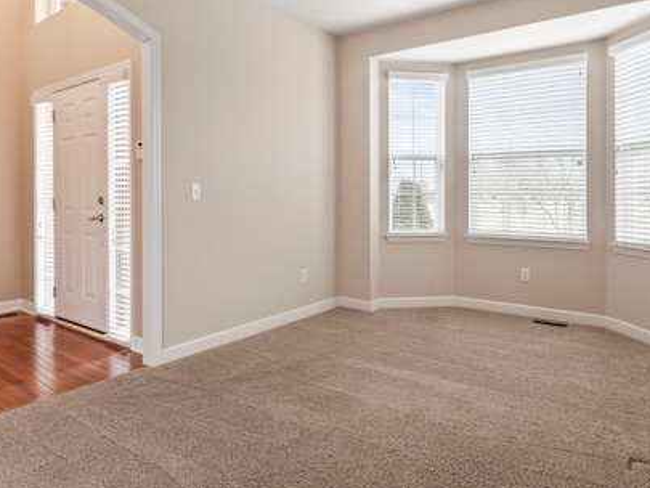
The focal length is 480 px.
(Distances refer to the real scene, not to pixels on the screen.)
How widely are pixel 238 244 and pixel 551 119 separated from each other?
10.6 feet

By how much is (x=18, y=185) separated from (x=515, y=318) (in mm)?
5472

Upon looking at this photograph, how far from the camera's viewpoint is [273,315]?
446 cm

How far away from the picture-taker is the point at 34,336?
4.39 metres

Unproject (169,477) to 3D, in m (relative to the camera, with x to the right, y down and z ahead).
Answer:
(-0.67, 0.99, 2.16)

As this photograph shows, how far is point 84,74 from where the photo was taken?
429 cm

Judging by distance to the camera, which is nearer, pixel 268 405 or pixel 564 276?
pixel 268 405

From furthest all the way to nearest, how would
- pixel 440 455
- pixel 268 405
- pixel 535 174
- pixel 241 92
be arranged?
pixel 535 174, pixel 241 92, pixel 268 405, pixel 440 455

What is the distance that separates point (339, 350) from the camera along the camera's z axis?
3848mm

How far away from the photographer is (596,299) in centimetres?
452

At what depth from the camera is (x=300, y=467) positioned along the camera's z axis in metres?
2.23

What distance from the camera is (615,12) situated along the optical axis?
3.57 meters

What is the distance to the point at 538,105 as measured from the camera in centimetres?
464

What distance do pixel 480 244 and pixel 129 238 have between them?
11.3 ft

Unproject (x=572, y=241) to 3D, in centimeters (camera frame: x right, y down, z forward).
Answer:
(235, -4, 459)

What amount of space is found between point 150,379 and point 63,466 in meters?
1.02

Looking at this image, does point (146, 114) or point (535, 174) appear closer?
point (146, 114)

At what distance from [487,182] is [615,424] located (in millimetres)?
2867

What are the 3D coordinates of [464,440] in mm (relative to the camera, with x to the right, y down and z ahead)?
(688, 957, 2469)

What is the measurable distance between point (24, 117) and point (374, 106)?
3.87 metres

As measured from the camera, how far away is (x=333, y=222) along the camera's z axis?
517 centimetres

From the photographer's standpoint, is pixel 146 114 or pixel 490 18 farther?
pixel 490 18

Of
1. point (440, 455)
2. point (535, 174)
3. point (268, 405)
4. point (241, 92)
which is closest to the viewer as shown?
point (440, 455)
